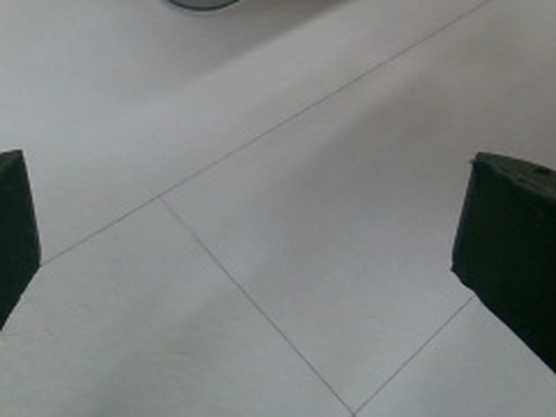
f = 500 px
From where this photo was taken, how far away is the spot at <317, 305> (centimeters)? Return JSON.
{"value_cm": 16.0}

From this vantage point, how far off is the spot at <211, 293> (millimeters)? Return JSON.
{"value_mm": 155}

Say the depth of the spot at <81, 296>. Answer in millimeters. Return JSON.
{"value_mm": 146}

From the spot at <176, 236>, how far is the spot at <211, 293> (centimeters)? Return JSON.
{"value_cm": 2.4}

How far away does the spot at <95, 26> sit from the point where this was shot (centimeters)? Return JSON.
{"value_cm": 21.7}

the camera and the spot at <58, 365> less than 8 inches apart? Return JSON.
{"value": true}

